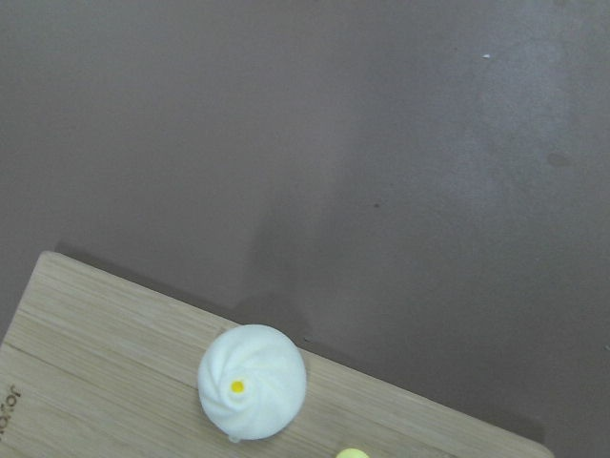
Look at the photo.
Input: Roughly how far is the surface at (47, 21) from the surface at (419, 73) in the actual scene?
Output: ~294 mm.
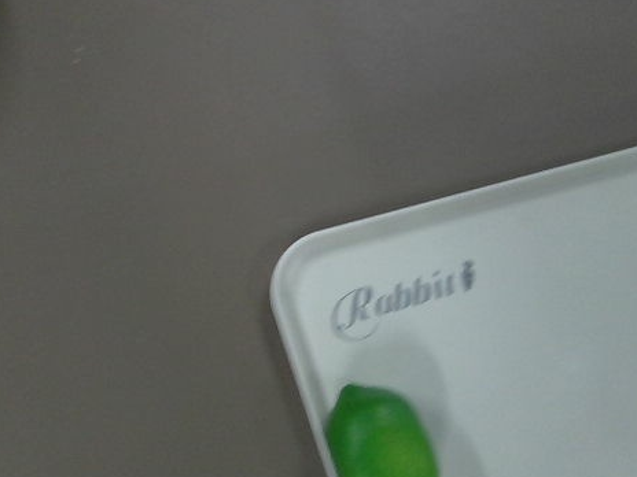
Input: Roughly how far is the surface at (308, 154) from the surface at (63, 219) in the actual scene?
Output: ~139 mm.
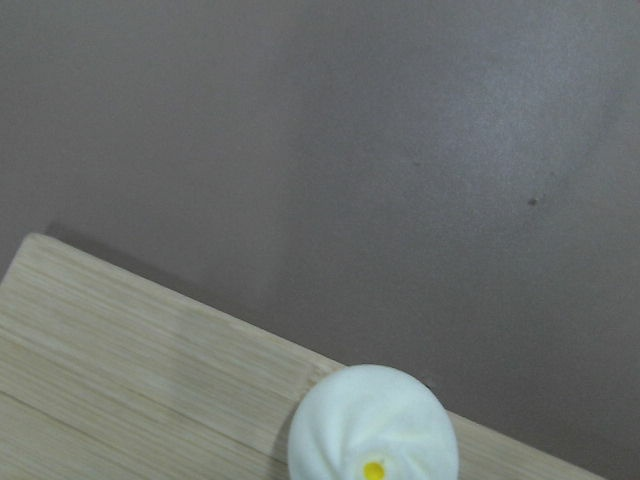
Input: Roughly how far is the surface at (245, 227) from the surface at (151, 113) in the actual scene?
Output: ~75 mm.
